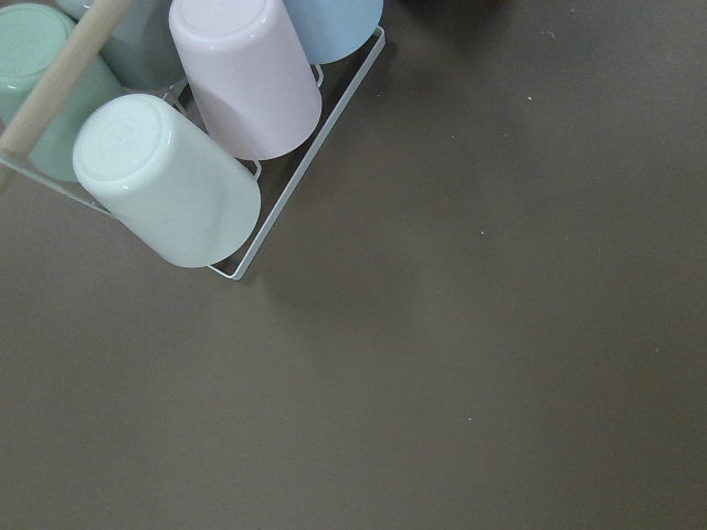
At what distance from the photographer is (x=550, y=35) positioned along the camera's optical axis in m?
0.394

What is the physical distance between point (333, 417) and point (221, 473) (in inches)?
3.58

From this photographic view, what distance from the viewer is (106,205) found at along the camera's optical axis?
9.91 inches

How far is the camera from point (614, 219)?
14.52 inches

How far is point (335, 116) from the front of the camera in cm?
39.8

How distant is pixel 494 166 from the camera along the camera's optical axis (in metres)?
0.384

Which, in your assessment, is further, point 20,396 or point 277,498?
point 20,396

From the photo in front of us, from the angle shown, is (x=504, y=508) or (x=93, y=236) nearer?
(x=504, y=508)

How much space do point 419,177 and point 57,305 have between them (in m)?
0.300

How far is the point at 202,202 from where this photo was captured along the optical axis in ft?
0.884

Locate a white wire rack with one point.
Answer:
(294, 183)

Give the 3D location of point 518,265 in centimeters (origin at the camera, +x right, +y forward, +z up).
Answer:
(11.9, 37.1, 0.2)

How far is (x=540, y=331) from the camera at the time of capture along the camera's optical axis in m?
0.363

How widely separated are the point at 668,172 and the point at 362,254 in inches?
9.00

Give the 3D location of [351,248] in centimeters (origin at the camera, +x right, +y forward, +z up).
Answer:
(-0.2, 38.7, 1.4)

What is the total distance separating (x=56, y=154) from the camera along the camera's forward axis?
0.291 m

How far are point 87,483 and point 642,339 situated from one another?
16.32 inches
